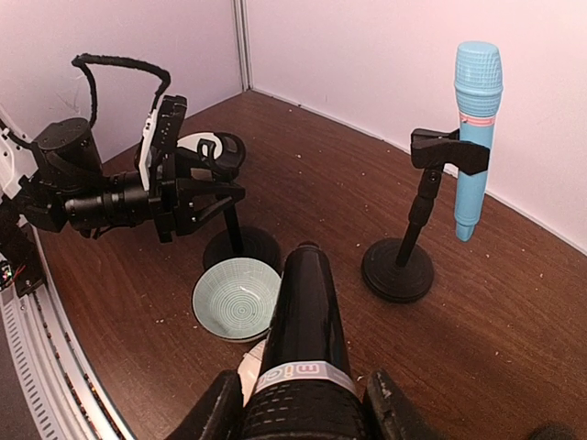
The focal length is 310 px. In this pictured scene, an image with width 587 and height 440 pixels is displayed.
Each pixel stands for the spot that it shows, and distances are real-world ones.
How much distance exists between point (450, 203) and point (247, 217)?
1.226ft

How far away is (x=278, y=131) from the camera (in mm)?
713

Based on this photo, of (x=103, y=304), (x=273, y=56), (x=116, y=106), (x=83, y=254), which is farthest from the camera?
(x=273, y=56)

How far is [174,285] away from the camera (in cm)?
42.3

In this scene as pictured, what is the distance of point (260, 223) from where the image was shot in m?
0.509

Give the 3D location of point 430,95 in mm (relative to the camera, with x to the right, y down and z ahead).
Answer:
(273, -252, 567)

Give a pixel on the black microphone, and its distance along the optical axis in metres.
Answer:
(307, 303), 0.130 metres

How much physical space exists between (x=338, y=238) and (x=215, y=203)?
0.706 ft

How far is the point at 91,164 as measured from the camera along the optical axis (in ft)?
0.844

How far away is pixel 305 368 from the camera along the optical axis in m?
0.086

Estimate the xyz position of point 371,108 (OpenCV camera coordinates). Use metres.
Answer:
(0.172, -0.258, 0.689)

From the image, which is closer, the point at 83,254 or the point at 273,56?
the point at 83,254

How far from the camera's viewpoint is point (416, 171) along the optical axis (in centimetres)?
60.5

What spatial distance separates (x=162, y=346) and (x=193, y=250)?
162 millimetres

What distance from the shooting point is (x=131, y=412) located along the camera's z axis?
29.0 cm

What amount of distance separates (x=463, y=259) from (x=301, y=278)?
39.2 cm

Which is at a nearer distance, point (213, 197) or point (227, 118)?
point (213, 197)

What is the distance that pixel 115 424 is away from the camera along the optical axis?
0.276m
